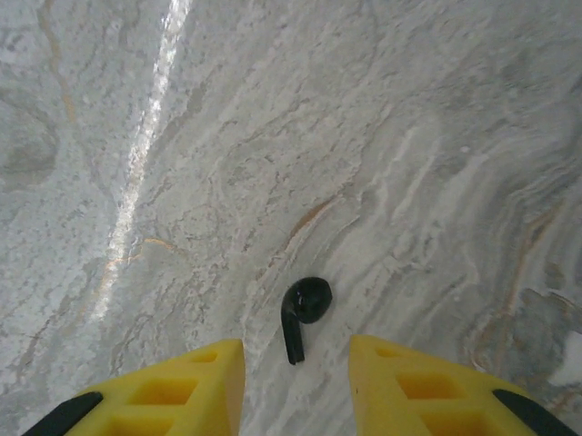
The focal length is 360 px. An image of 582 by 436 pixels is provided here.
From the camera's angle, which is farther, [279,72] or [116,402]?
[279,72]

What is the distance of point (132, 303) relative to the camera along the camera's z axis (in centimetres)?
13.2

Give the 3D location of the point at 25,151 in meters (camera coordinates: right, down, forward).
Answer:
(-0.096, -0.024, 0.126)

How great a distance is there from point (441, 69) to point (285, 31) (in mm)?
54

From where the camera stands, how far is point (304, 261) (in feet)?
0.42

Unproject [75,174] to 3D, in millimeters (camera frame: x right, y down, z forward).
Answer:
(-78, -16, 127)

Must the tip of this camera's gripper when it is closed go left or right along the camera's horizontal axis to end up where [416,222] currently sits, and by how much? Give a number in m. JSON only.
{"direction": "right", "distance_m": 0.043}

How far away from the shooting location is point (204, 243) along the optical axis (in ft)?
0.42

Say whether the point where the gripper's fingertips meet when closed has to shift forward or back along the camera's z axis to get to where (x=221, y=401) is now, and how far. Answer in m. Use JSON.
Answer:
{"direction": "back", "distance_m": 0.024}

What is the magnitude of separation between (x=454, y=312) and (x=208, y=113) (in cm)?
11.3

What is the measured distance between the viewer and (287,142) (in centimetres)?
12.4

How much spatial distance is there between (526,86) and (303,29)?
0.08m

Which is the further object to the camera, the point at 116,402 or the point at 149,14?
the point at 149,14

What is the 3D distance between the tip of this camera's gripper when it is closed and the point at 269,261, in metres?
0.04

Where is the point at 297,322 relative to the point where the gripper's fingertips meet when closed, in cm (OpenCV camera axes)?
(0.1, 0.2, 3.5)

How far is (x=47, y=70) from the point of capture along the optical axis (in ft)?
0.40

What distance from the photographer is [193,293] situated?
131mm

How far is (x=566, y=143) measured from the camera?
12.1 cm

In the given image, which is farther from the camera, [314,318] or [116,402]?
[314,318]

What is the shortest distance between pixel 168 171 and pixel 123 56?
0.04 metres

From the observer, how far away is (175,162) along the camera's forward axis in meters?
0.12

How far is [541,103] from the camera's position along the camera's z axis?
0.12 m

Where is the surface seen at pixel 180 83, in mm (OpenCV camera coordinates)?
(-39, -47, 122)

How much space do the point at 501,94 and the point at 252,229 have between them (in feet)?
0.32

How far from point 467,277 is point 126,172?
0.13 meters
